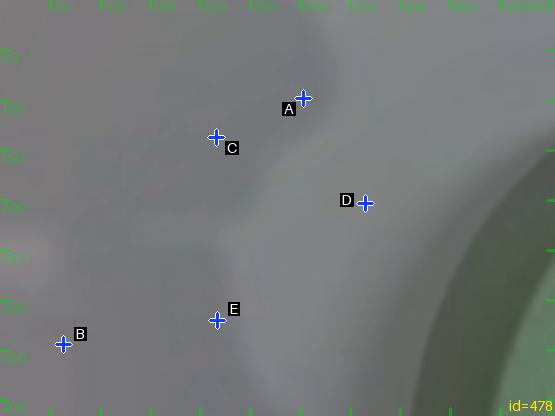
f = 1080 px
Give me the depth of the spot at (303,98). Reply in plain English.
The spot at (303,98) is at a depth of 24.0 cm.
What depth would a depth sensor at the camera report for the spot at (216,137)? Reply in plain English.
The spot at (216,137) sits 23.4 cm from the camera.
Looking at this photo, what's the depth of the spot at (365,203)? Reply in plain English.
The distance from the camera to the spot at (365,203) is 23.9 cm.
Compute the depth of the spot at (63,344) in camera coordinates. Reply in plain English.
The z-distance from the camera to the spot at (63,344) is 21.9 cm.
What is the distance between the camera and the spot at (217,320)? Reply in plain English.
The spot at (217,320) appears at a camera distance of 22.6 cm.
